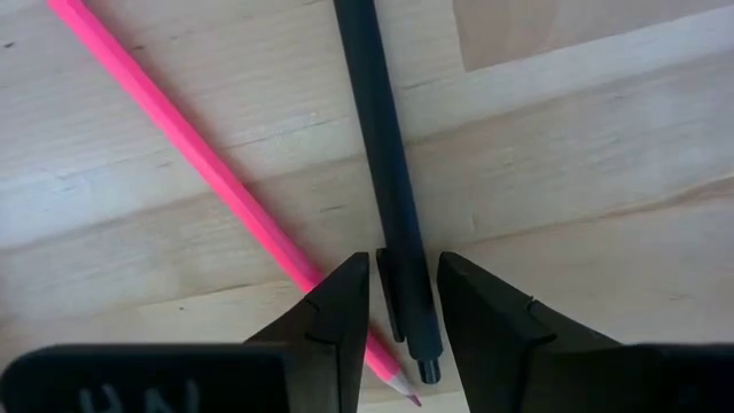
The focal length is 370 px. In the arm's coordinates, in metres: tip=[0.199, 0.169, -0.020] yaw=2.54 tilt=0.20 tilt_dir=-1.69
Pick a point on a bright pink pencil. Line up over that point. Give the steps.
Bright pink pencil: at (218, 182)
Going straight down, the gripper lands at: (404, 274)
Offset right in the picture ≈ -0.049 m
Offset up in the picture ≈ 0.028 m
Picture right, in the arm's axes = (cos(yaw), sin(yaw)) = (cos(2.54), sin(2.54)) = (-0.824, 0.566)
Picture up, in the arm's axes = (-sin(yaw), cos(yaw)) = (-0.566, -0.824)
Move = offset right × picture right + offset up × picture up = -0.049 × (-0.824, 0.566) + 0.028 × (-0.566, -0.824) = (0.025, -0.051) m
Goal = tip + move = (0.199, 0.169) + (0.025, -0.051) = (0.224, 0.118) m
Distance to move = √(0.025² + (-0.051)²) = 0.057 m
Lined up to begin with (within 0.02 m)? 0.057 ≥ 0.02, so no
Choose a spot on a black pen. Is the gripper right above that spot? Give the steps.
Black pen: at (384, 172)
Going straight down, the gripper lands at: (404, 274)
Offset right in the picture ≈ -0.005 m
Offset up in the picture ≈ 0.030 m
Picture right, in the arm's axes = (cos(yaw), sin(yaw)) = (cos(2.54), sin(2.54)) = (-0.824, 0.566)
Picture up, in the arm's axes = (-sin(yaw), cos(yaw)) = (-0.566, -0.824)
Move = offset right × picture right + offset up × picture up = -0.005 × (-0.824, 0.566) + 0.030 × (-0.566, -0.824) = (-0.013, -0.028) m
Goal = tip + move = (0.199, 0.169) + (-0.013, -0.028) = (0.186, 0.141) m
Distance to move = √((-0.013)² + (-0.028)²) = 0.031 m
Lined up (within 0.02 m)? 0.031 ≥ 0.02, so no
